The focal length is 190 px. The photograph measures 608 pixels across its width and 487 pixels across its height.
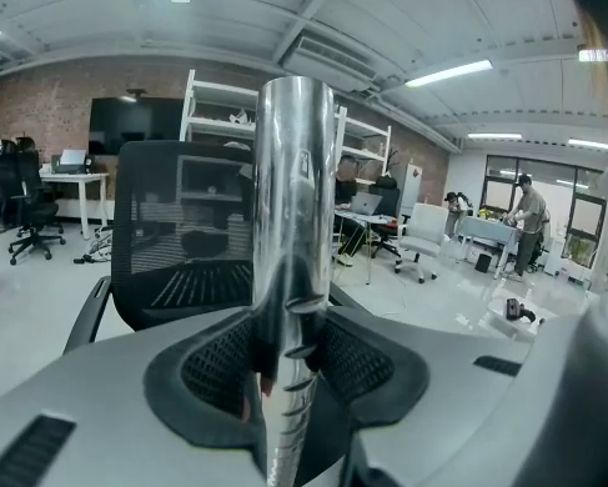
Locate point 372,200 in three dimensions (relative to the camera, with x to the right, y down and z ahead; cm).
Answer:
(65.3, -39.3, 171.7)

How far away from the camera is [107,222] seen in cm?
186.6

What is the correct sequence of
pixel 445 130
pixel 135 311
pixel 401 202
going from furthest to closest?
pixel 445 130, pixel 401 202, pixel 135 311

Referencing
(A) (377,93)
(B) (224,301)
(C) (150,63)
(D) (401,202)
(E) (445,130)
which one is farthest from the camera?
(E) (445,130)

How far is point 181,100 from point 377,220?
8.440ft

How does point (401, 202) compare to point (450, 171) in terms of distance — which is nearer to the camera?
point (401, 202)

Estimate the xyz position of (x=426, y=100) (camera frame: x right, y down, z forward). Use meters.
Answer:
(2.676, -2.870, 2.970)

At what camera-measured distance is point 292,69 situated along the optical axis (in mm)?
2188

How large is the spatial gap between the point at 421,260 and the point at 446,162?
14.503ft

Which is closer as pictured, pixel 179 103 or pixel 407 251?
pixel 179 103

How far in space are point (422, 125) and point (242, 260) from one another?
193.28 inches

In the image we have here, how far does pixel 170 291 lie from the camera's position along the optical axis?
1.346ft

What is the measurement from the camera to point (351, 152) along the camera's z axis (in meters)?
2.708

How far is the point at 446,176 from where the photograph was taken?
525.2 centimetres

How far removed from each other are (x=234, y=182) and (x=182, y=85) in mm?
2781

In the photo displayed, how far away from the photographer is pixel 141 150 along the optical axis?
346 millimetres

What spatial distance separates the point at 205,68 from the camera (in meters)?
1.796

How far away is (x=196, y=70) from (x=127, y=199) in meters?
2.949

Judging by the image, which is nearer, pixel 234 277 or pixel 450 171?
pixel 234 277

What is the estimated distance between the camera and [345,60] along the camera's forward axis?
1.953m

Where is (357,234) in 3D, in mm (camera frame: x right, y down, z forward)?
(596, -97, 2084)

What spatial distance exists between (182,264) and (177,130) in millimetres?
2232

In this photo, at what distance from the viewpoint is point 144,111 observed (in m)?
1.426
